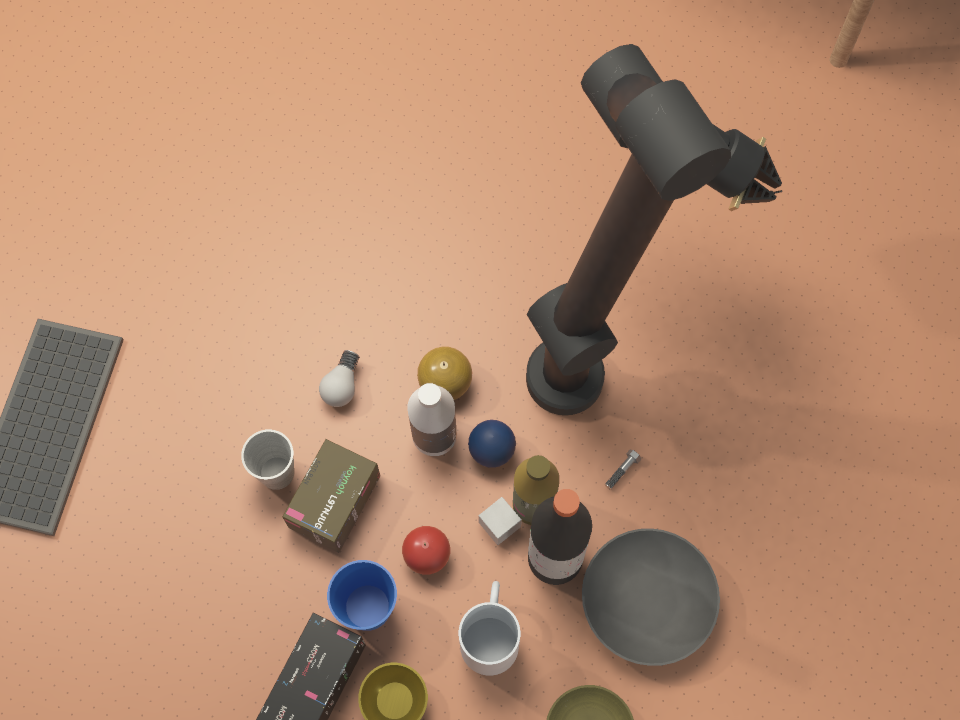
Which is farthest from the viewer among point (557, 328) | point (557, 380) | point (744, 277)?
point (744, 277)

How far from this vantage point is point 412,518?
1.914 metres

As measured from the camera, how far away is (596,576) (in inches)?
73.25

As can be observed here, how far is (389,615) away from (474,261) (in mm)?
558

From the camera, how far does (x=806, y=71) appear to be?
2.164m

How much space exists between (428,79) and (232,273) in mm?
440

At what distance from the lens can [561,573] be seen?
1.810 metres

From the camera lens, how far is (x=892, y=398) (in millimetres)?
1971

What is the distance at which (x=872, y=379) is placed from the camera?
198.2cm

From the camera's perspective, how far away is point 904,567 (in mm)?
1885

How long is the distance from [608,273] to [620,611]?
1.667 ft

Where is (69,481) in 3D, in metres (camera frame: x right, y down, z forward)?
(-0.573, 0.170, 1.922)

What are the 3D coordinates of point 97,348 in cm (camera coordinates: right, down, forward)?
(-55.4, -1.7, 199.2)

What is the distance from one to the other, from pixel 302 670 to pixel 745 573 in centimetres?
61.2

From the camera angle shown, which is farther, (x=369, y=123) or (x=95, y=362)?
(x=369, y=123)

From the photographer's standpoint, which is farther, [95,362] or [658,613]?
[95,362]

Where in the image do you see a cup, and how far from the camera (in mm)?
(269, 458), 1939 mm

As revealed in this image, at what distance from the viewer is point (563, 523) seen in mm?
1650

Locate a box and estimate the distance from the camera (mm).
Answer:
[332, 495], 1861 mm
